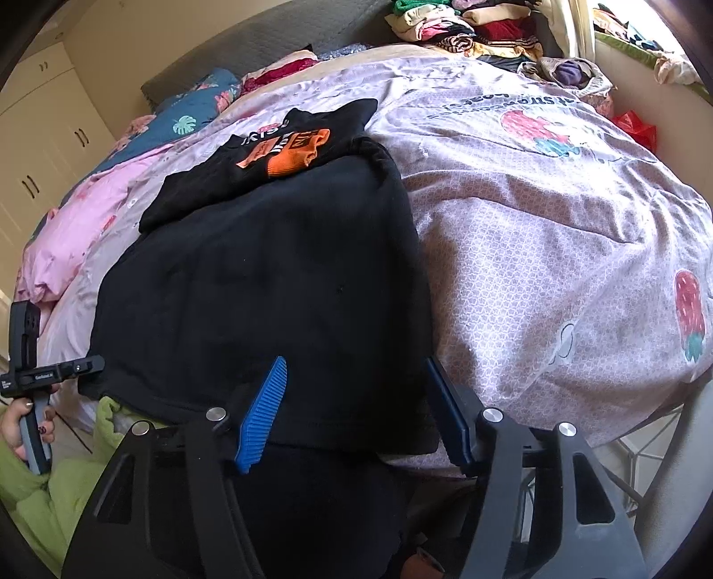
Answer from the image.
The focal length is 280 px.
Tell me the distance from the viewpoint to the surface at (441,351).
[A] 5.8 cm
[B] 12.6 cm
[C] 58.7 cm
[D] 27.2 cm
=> B
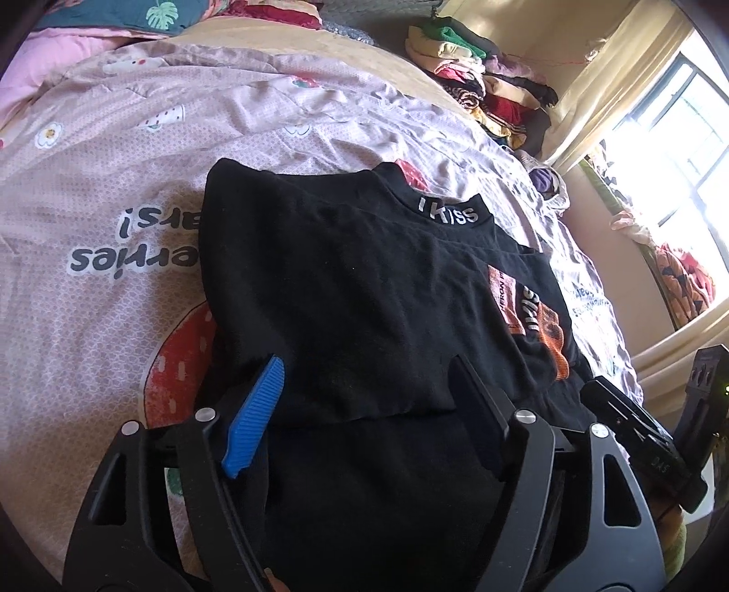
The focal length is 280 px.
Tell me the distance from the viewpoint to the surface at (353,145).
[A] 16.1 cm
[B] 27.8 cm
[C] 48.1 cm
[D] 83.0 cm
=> B
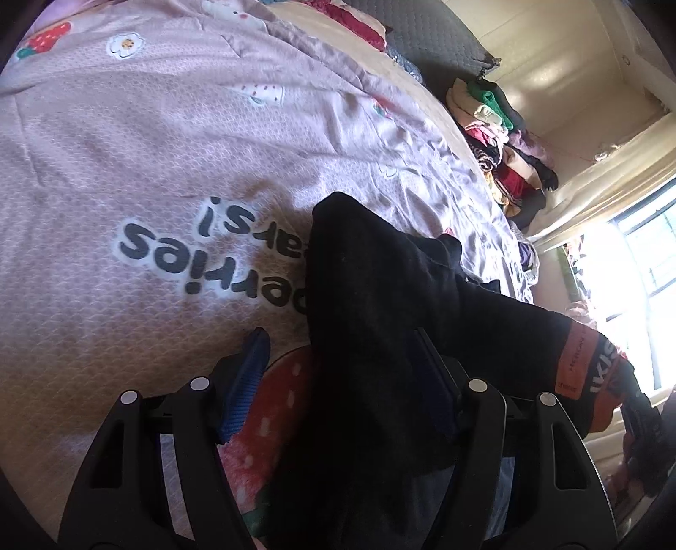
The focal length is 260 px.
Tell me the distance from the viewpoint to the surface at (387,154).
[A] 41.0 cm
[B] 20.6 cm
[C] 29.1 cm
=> C
